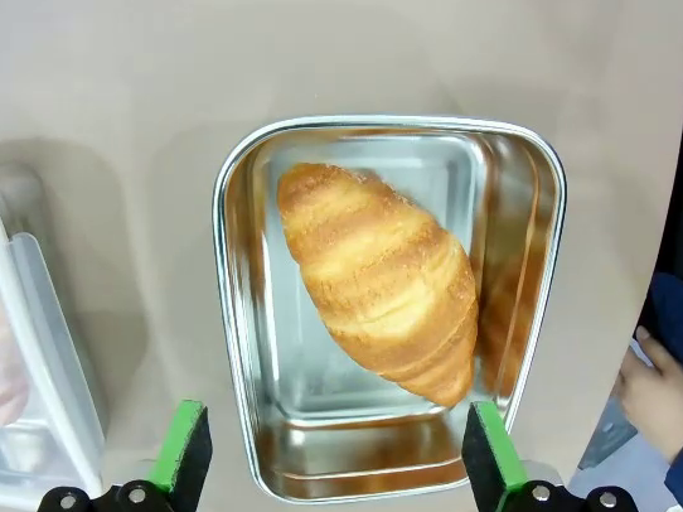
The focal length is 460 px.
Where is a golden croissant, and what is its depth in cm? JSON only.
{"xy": [379, 275], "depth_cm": 17.3}
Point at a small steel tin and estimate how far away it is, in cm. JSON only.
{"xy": [235, 288], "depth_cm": 16.6}
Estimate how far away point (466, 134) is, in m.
0.187
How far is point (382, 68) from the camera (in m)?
0.180
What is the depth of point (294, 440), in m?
0.245
